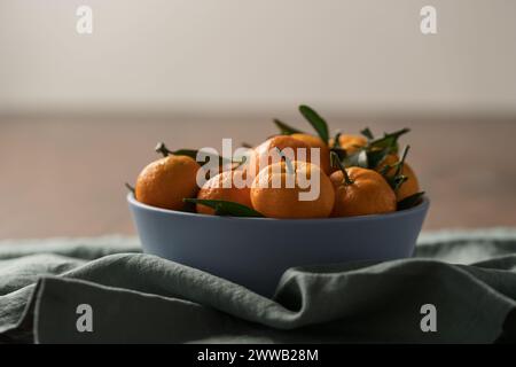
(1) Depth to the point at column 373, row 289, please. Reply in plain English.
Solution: The camera sees the point at column 373, row 289 at a depth of 0.693 m.
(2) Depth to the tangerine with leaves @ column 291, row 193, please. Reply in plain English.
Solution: The camera sees the tangerine with leaves @ column 291, row 193 at a depth of 0.740 m.
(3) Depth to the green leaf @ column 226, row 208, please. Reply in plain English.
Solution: The camera sees the green leaf @ column 226, row 208 at a depth of 0.750 m.
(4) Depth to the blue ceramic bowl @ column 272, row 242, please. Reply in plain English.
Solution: The camera sees the blue ceramic bowl @ column 272, row 242 at a depth of 0.743 m.
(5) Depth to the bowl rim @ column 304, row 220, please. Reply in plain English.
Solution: The camera sees the bowl rim @ column 304, row 220 at a depth of 0.735 m.
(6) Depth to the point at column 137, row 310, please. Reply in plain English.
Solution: The camera sees the point at column 137, row 310 at a depth of 0.694 m.
